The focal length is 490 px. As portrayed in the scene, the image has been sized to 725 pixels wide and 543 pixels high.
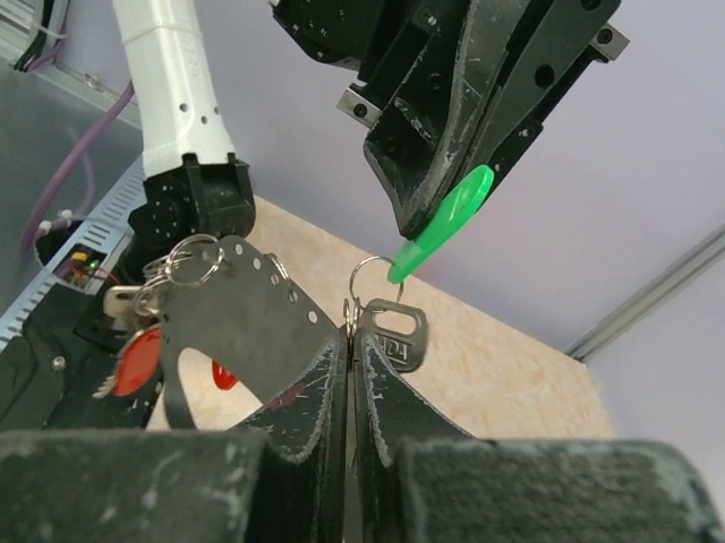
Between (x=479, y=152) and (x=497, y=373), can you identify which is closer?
(x=479, y=152)

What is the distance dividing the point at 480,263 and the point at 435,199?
0.73 meters

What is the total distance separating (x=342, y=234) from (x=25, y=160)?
0.45 meters

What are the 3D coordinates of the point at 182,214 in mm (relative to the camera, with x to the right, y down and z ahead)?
(-144, -46, 394)

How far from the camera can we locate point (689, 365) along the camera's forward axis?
78.5cm

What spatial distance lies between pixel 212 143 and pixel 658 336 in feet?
2.68

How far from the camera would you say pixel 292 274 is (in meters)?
0.63

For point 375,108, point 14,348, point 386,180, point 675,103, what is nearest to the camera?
point 386,180

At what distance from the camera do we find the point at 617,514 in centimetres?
3.0

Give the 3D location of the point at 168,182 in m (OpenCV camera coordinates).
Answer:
(-0.158, -0.072, 0.399)

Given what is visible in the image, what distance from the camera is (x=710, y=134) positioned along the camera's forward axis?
0.71 metres

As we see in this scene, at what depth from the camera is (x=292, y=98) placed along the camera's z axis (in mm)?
689

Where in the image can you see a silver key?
[395, 334]

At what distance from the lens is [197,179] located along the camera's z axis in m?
0.39

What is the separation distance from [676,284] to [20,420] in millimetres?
948

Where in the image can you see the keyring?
(237,317)

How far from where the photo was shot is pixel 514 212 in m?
0.79

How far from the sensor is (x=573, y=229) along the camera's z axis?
2.668ft
